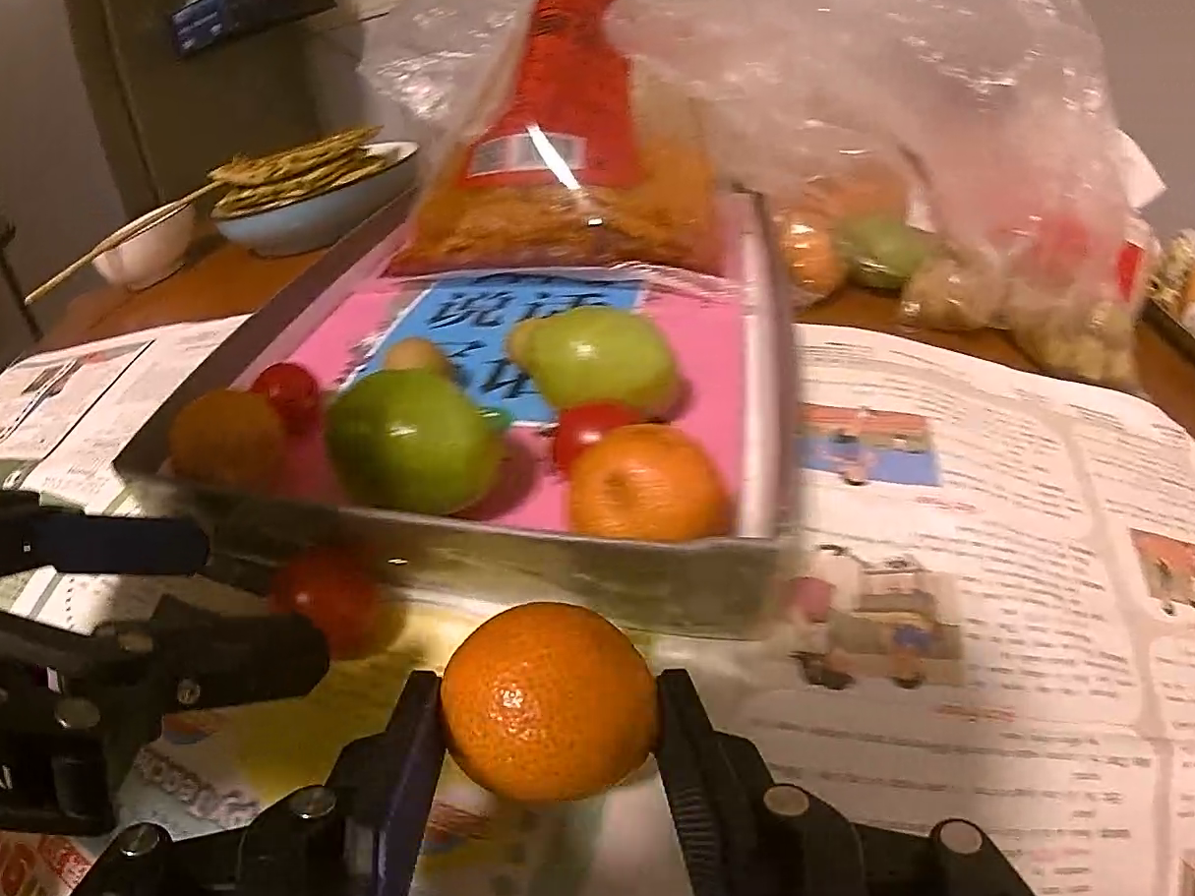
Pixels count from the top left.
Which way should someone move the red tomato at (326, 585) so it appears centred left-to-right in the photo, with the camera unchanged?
right
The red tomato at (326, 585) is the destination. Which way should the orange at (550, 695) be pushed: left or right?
left
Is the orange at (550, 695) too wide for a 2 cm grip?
yep
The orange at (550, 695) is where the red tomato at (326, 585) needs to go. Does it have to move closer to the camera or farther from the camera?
closer
